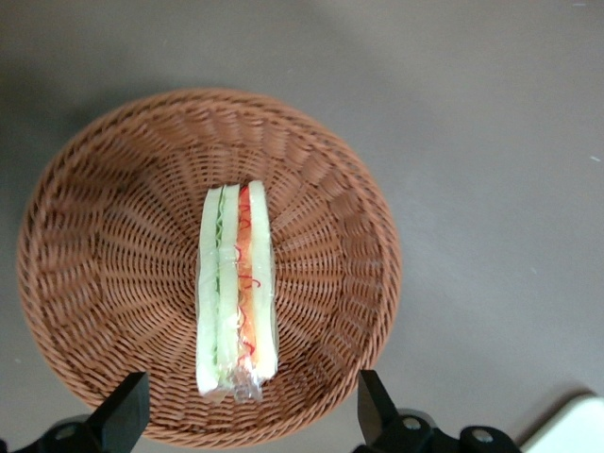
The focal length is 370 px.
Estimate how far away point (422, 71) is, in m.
0.321
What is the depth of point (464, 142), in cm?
33.7
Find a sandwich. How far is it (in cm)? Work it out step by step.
Position in the image: (237, 283)
Edges: (236, 184), (236, 399)
Size in the image = 399 - 184 = 215 px
Actual size ≈ 15.8 cm
Depth = focal length * actual size / size in the image = 370 * 15.8 / 215 = 27.2 cm
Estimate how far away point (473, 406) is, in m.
0.393
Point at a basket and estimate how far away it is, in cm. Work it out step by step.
Position in the image: (95, 265)
Edges: (40, 178), (378, 355)
Size in the image = sqrt((378 - 40)^2 + (355 - 178)^2) = 382 px
Actual size ≈ 29.2 cm
Depth = focal length * actual size / size in the image = 370 * 29.2 / 382 = 28.3 cm
